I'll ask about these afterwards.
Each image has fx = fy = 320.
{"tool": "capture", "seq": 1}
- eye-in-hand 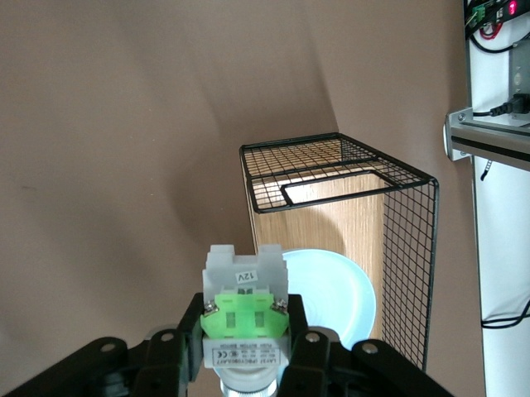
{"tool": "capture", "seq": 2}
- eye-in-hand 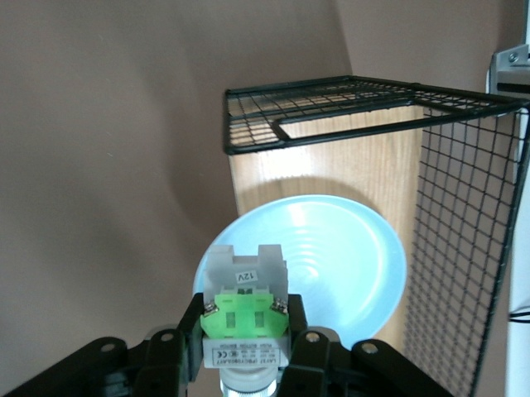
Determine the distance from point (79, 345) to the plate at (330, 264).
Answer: Approx. 43.5 cm.
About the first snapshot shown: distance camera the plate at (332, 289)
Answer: Approx. 39.4 cm.
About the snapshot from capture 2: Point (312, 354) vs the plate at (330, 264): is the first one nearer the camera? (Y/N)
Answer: Y.
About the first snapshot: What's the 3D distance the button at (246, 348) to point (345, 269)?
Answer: Approx. 26.6 cm.
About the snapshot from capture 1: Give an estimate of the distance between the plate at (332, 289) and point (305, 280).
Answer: Approx. 3.8 cm.
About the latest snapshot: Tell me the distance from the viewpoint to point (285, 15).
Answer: Approx. 35.0 cm.
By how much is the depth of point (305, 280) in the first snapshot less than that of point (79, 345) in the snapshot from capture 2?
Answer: 10.7 cm.
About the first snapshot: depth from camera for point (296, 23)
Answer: Approx. 44.1 cm.
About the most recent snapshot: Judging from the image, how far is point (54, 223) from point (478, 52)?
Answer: Approx. 57.3 cm.
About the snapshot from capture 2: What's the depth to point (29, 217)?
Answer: Approx. 40.3 cm.
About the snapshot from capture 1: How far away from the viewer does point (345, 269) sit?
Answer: Approx. 38.2 cm.
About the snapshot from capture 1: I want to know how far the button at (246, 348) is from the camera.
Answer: Approx. 13.7 cm.
